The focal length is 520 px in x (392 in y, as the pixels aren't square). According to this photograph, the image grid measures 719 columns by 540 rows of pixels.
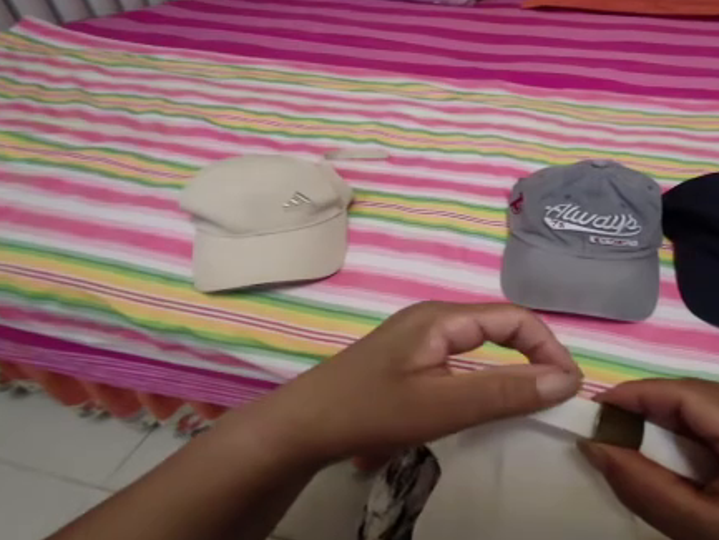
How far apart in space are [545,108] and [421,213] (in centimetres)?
41.6

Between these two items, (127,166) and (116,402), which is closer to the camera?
(127,166)

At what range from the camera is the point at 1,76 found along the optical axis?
104.3 cm

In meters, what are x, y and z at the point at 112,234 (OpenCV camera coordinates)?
(-0.257, -0.057, 0.623)

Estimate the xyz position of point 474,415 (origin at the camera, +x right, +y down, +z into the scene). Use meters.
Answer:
(0.040, 0.063, 0.180)

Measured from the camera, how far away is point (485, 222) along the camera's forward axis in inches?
23.30

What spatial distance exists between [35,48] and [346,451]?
1365 millimetres

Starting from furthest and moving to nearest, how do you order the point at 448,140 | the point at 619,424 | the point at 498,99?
the point at 498,99
the point at 448,140
the point at 619,424

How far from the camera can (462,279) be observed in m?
0.53

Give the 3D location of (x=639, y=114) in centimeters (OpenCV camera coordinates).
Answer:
(47.7, -34.9, 78.1)

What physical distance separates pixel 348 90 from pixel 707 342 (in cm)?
79.0

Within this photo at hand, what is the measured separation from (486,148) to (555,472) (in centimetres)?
62.3

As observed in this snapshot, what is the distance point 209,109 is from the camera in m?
0.88

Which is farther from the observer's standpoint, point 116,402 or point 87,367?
point 116,402

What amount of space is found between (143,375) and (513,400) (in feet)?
2.16

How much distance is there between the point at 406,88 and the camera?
3.027 ft

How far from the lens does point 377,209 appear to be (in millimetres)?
640

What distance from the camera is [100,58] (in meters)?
1.12

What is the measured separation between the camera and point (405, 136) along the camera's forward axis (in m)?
0.77

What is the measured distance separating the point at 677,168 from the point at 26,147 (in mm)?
916

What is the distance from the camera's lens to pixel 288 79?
38.63 inches

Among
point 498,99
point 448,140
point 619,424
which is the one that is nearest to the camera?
point 619,424

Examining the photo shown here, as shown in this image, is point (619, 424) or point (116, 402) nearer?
point (619, 424)
